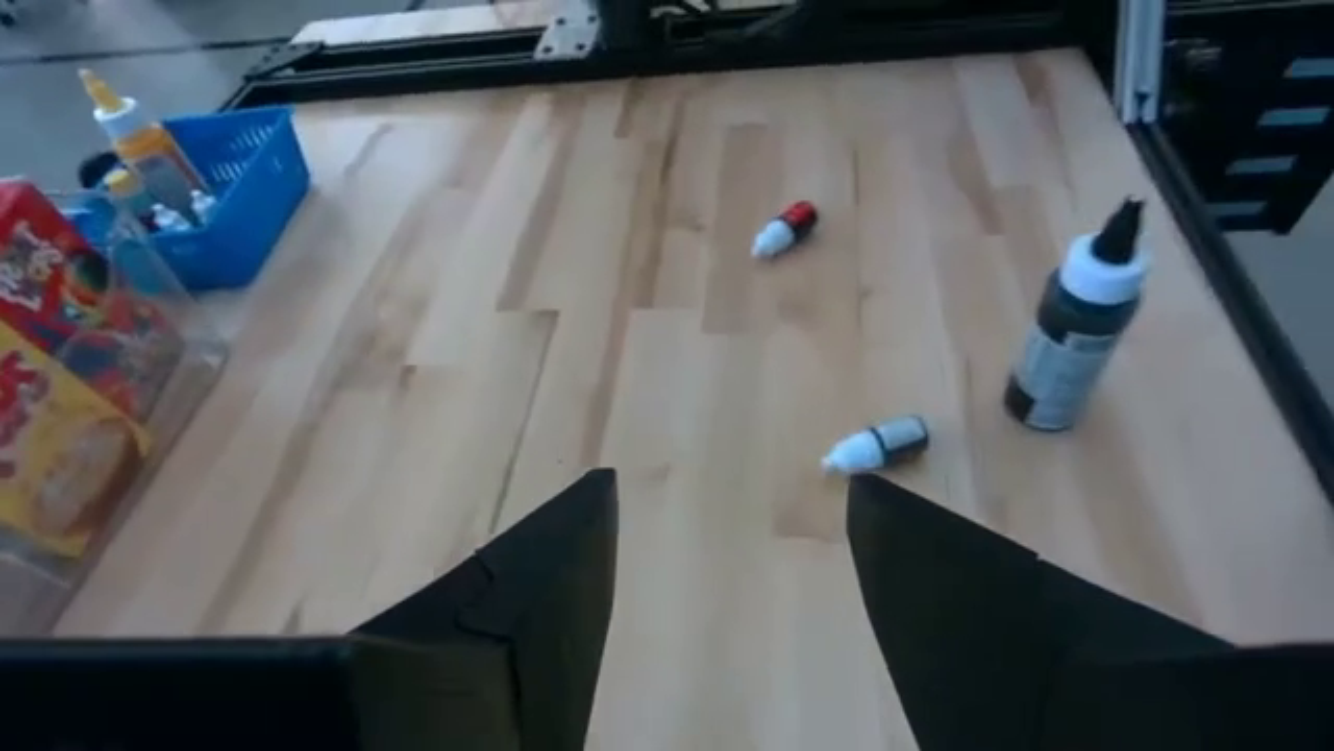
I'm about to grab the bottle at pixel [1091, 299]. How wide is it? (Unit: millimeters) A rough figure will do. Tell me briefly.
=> It's about 33 mm across.
